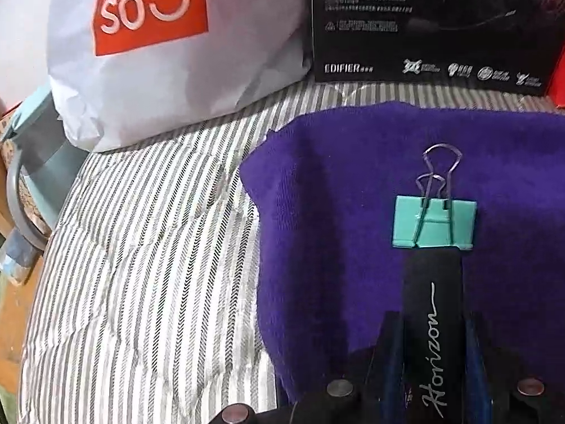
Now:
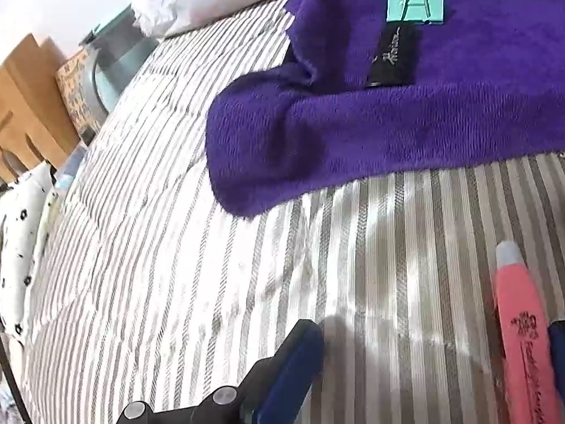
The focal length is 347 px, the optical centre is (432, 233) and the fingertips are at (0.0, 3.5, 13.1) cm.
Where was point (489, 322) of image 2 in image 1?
out of view
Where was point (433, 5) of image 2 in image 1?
[460, 224]
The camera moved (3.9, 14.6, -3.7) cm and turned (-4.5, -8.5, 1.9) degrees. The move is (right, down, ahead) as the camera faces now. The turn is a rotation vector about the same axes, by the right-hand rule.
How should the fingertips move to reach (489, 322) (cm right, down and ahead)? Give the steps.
Match in image 1: out of view, so can't triangulate
Estimated depth ≈ 12.1 cm
Right of the camera = (x - centre x) × depth / focal length = (489 - 432) × 12.1 / 347 = 2.0 cm
Down from the camera = (y - centre y) × depth / focal length = (322 - 233) × 12.1 / 347 = 3.1 cm
Offset = (right, down, depth) - fingertips = (2.0, 3.1, 12.1) - (0.0, 3.5, 13.1) = (2.0, -0.4, -1.0) cm
Would closing now pinch that exact spot? maybe
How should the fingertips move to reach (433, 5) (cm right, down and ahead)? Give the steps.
Match in image 1: (460, 224)
Lens distortion: too large to triangulate
Estimated depth ≈ 21.2 cm
Right of the camera ≈ 0.0 cm
Down from the camera ≈ -16.5 cm
Offset = (right, down, depth) - fingertips = (0.0, -16.5, 21.2) - (0.0, 3.5, 13.1) = (0.0, -20.0, 8.1) cm
Would closing now pinch that exact spot? no
